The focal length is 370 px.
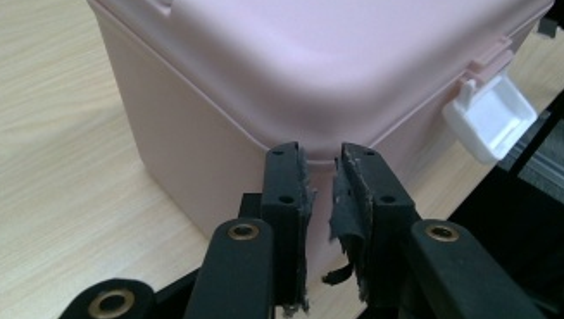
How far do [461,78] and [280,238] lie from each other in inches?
4.50

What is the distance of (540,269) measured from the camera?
12.65 inches

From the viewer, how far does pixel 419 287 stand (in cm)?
7.1

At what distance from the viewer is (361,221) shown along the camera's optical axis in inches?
3.25

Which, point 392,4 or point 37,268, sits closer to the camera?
point 392,4

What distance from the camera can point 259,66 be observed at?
0.362 feet

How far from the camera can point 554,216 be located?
362 millimetres

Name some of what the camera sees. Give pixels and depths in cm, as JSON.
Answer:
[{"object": "latch", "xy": [487, 118], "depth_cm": 16.1}]

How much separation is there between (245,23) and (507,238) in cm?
34.5

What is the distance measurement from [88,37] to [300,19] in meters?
0.318

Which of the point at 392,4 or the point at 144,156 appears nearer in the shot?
the point at 392,4

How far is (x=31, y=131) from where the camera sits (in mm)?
275

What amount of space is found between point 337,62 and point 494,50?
89mm

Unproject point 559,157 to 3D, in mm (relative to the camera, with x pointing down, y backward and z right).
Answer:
(-6, -1224, 926)

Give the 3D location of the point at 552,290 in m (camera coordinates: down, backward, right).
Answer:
(0.109, -0.305, 0.224)

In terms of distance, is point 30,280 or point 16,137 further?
point 16,137

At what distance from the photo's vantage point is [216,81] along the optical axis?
0.119 metres

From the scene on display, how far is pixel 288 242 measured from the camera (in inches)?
3.04
